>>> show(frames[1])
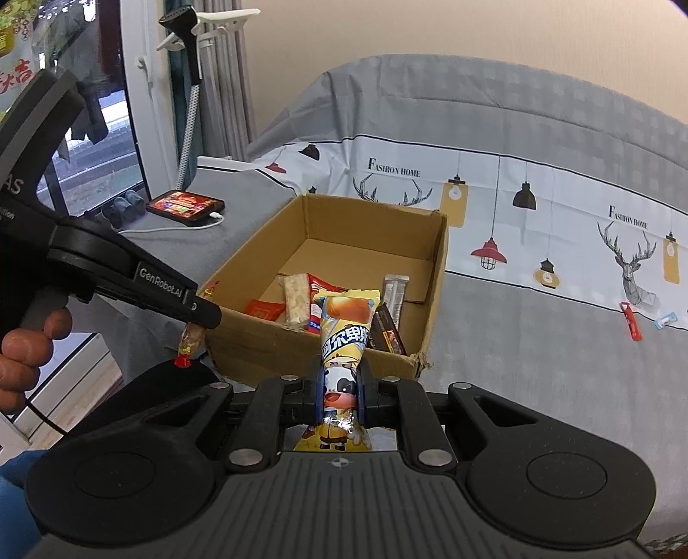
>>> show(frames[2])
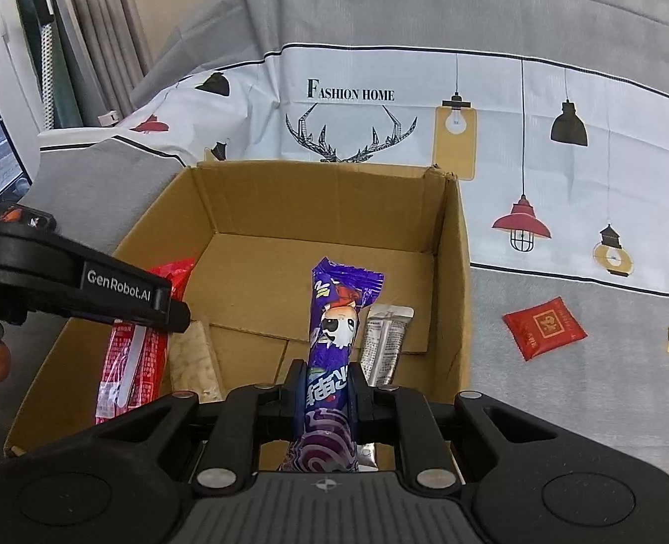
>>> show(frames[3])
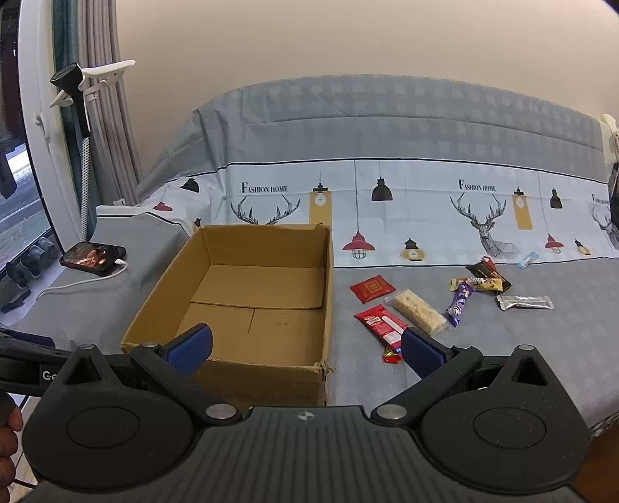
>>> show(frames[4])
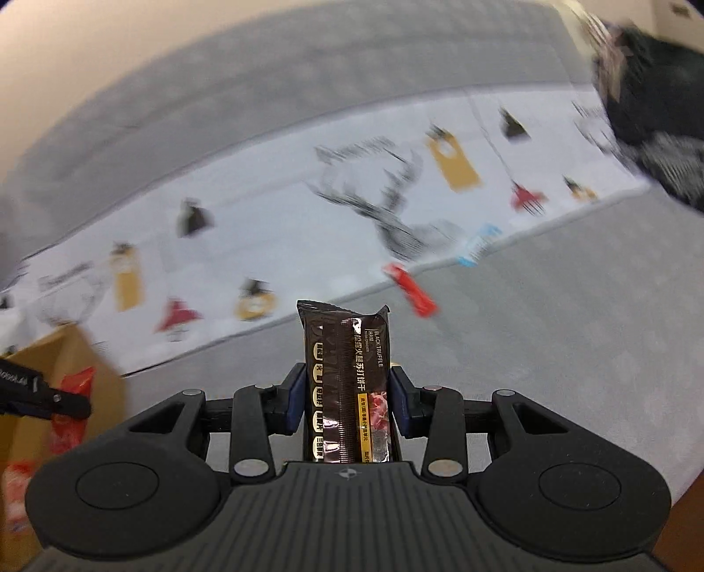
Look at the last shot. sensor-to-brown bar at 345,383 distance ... 12.4 cm
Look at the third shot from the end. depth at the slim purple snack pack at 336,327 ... 14.4 cm
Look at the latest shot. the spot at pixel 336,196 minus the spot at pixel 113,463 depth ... 46.7 cm
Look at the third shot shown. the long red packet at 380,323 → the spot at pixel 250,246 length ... 32.3 cm
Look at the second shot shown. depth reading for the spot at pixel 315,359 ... 13.3 cm
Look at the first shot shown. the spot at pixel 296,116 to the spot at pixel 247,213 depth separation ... 27.9 cm
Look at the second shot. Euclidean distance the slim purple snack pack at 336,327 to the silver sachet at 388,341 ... 17.6 cm
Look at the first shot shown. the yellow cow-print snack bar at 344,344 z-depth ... 13.6 cm
